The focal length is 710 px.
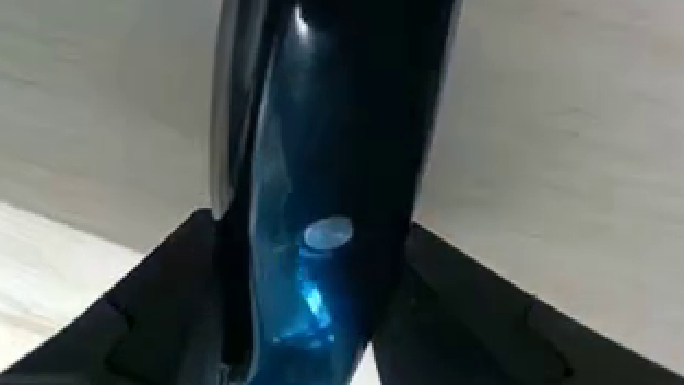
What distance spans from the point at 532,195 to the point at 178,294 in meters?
0.098

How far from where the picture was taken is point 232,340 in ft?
0.324

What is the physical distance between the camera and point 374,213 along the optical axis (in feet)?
0.286

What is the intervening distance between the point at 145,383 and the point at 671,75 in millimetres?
118

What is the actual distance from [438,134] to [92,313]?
0.311 ft

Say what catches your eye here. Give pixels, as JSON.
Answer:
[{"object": "slim dark knife", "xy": [350, 49]}]

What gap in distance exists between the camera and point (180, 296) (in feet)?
0.243

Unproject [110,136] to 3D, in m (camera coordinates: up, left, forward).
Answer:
(0.013, 0.054, 0.159)

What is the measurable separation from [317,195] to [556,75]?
76 mm

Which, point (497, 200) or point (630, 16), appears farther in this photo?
point (497, 200)

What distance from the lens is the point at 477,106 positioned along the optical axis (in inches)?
5.74

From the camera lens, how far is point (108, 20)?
0.145 metres

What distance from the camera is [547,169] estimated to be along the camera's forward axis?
15.1 cm

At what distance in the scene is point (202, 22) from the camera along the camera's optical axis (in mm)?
144

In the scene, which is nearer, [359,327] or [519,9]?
[359,327]

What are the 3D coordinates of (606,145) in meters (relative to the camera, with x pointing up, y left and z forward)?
(0.010, -0.051, 0.147)

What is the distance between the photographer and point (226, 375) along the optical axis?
10.3 cm

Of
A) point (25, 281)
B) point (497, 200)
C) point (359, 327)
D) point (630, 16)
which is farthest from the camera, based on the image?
point (25, 281)
